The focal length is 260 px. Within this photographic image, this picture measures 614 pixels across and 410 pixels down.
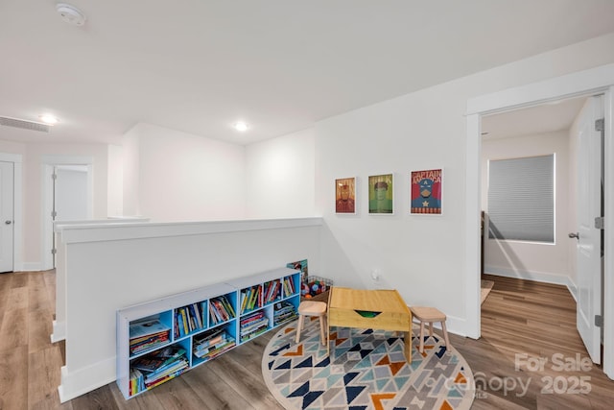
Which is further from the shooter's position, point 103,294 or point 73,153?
point 73,153

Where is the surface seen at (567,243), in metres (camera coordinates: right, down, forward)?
(4.10, 0.60, 4.02)

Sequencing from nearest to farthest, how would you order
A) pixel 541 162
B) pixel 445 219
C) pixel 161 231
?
pixel 161 231 < pixel 445 219 < pixel 541 162

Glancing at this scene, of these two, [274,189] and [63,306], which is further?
[274,189]

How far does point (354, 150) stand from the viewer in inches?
130

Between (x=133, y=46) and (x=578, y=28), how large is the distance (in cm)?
325

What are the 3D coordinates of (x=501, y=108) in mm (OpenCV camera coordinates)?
(1724, -851, 2266)

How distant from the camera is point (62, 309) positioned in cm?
246

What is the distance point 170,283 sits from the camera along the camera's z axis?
222 cm

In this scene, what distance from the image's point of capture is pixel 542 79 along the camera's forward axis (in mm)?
2092

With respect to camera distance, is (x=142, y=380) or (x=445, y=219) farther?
(x=445, y=219)

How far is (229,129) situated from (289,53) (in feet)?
7.27

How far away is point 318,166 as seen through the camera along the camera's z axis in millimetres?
3705

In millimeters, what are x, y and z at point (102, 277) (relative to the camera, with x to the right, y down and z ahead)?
(-1487, 529, 1854)

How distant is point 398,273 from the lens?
9.50 ft

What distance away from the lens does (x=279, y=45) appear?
6.51ft

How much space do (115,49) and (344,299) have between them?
2.81m

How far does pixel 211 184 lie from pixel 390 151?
122 inches

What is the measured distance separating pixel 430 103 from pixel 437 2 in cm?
121

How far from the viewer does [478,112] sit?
237 centimetres

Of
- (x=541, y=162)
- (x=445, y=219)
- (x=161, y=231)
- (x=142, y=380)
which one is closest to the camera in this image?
(x=142, y=380)

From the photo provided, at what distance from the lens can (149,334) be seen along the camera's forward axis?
6.13 ft

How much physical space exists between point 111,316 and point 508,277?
18.4 ft
